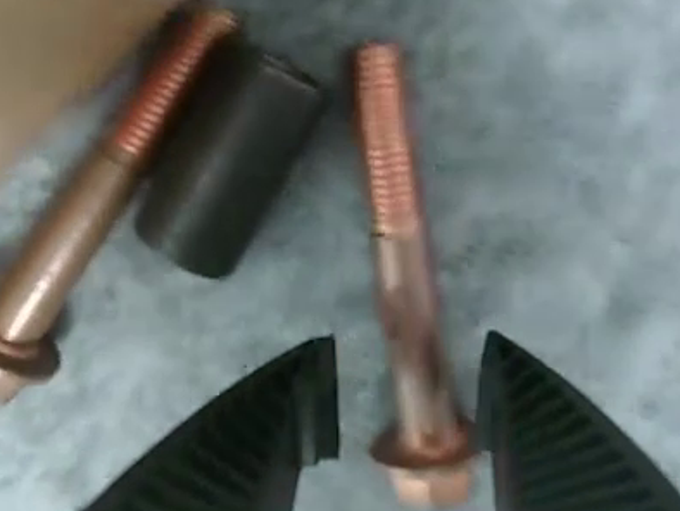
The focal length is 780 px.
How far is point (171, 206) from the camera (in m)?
0.121
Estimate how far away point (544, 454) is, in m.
0.103
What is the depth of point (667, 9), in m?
0.126
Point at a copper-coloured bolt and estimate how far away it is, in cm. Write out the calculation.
Location: (425, 449)
Edge pixels: (360, 47), (431, 506)
Span in pixels = sqrt((431 - 360)^2 + (506 - 47)^2) = 464 px
Physical span: about 7.6 cm
Depth = focal length * physical span / span in pixels = 780 * 7.6 / 464 = 12.8 cm
